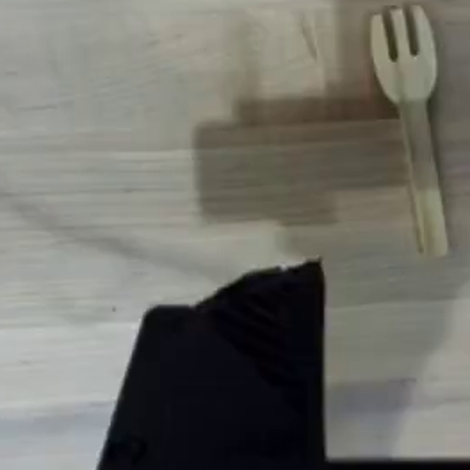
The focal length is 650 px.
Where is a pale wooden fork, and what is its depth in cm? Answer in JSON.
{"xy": [405, 56], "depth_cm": 26.3}
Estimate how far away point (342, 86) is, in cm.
26.8
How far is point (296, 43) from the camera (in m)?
0.259
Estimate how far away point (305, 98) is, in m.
0.268
